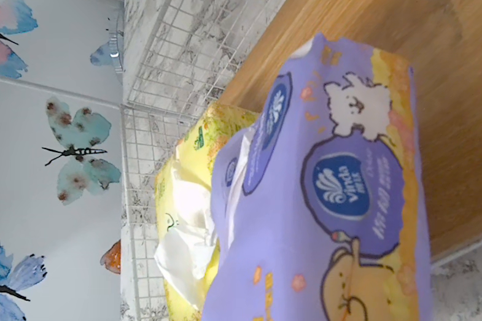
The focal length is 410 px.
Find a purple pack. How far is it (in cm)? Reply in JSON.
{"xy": [315, 320], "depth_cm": 10.8}
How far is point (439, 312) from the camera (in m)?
0.195
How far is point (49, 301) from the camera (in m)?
0.587
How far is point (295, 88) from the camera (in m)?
0.146
